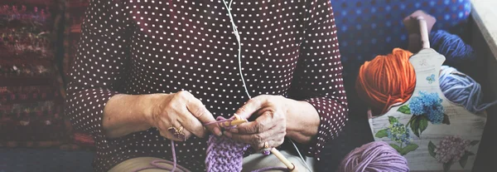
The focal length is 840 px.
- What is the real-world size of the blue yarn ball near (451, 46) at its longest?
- about 0.3 feet
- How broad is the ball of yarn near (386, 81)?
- about 0.4 feet
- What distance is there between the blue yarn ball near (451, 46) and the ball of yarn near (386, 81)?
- about 0.5 feet
